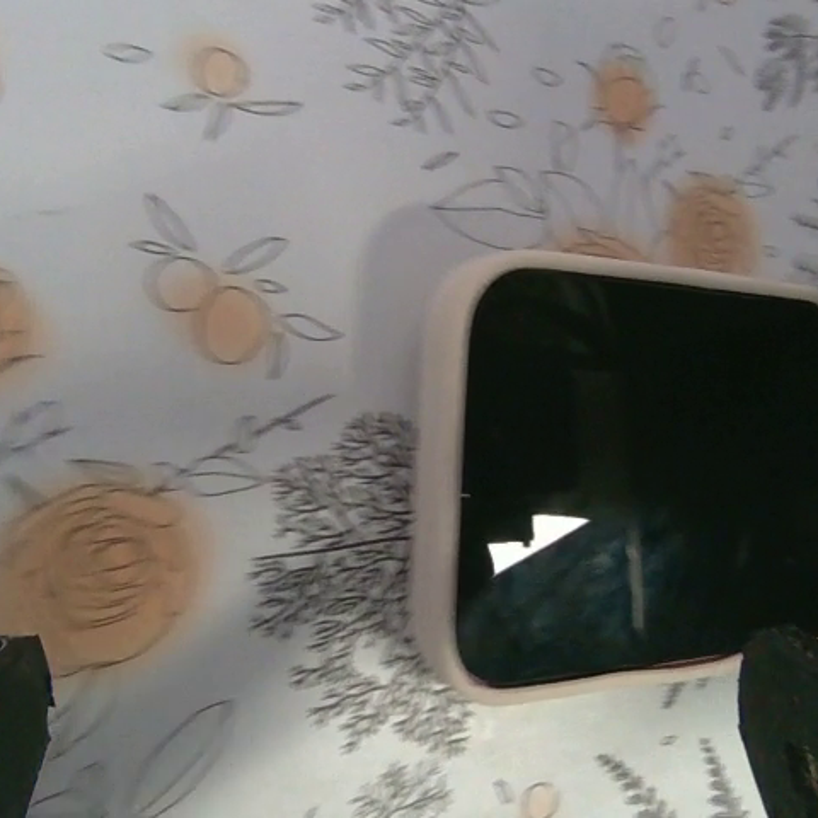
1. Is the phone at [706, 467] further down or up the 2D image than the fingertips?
up
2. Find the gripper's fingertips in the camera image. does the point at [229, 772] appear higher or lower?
lower
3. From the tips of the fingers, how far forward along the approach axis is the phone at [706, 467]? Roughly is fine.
2 inches
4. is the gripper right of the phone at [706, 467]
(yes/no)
no
